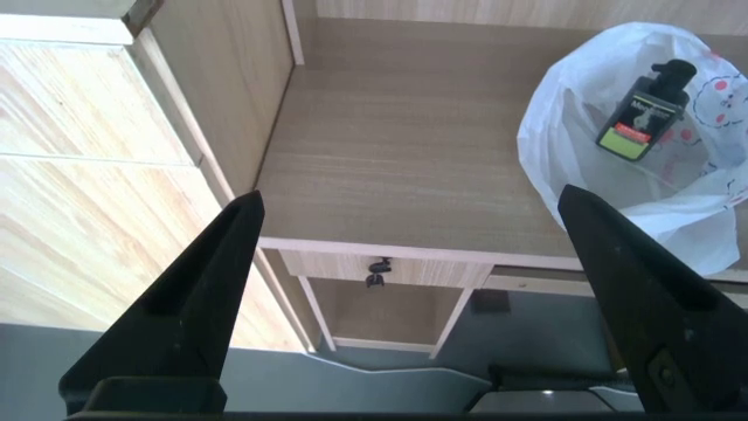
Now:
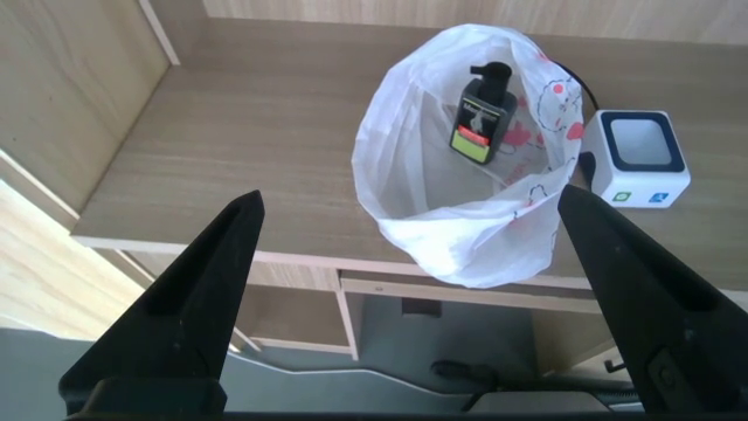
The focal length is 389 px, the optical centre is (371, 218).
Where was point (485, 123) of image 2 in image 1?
[654, 120]
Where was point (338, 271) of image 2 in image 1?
[494, 268]
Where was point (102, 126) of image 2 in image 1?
[258, 126]
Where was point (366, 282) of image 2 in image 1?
[513, 278]
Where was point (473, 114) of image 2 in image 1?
[641, 111]
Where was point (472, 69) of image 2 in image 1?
[653, 67]
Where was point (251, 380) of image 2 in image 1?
[330, 381]
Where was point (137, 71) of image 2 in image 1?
[277, 71]
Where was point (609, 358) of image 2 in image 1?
hidden
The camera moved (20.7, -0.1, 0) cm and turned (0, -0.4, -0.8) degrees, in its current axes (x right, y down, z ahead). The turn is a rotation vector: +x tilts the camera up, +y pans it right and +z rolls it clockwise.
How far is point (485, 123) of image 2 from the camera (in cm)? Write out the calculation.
Match in image 1: (654, 120)
Lens distortion: small
With the camera's turn undone = (654, 120) rotated by (0, 0.4, 0.8) degrees = (660, 123)
Disparity in x = 660 - 485 = 175 px
Pixels from centre = 660 - 371 = 289 px
Depth = (focal length * move right - pixels from centre * move ahead) / disparity = (389 * 20.7 - 289 * 0) / 175 = (8052.3 - 0) / 175 = 8052.3 / 175 = 46.0 cm
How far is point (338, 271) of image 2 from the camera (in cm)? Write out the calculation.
Match in image 1: (494, 268)
Lens distortion: small
With the camera's turn undone = (494, 268) rotated by (0, 0.4, 0.8) degrees = (496, 270)
Disparity in x = 496 - 338 = 158 px
Pixels from centre = 496 - 371 = 125 px
Depth = (focal length * move right - pixels from centre * move ahead) / disparity = (389 * 20.7 - 125 * 0) / 158 = (8052.3 - 0) / 158 = 8052.3 / 158 = 51.0 cm
